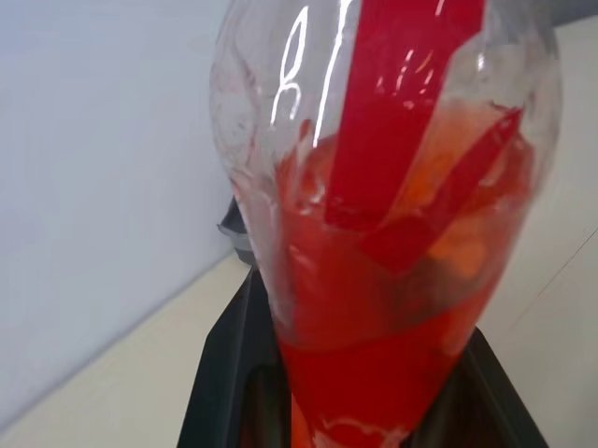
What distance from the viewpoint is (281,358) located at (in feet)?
0.206

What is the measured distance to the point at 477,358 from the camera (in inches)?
2.58

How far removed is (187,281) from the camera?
0.461 m

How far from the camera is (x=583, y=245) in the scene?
10.45 inches
